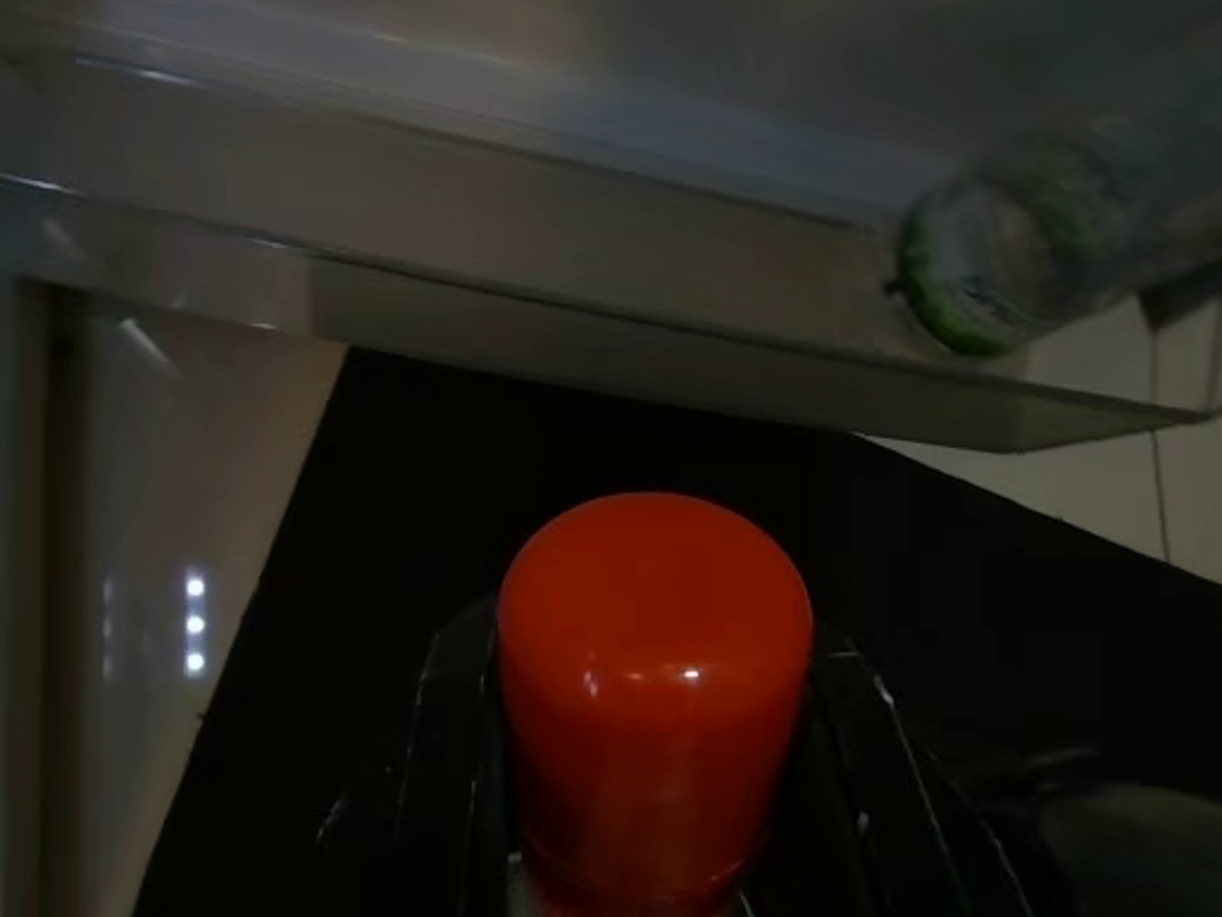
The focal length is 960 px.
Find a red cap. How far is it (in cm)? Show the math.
Position in the image: (651, 615)
Endpoints: (513, 733), (789, 733)
Apparent span = 789 - 513 = 276 px
True span ~ 2.1 cm
Distance from the camera = focal length * true span / apparent span = 960 * 2.1 / 276 = 7.3 cm
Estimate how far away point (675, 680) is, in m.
0.07
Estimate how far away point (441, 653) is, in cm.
8.5
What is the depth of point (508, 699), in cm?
7.4
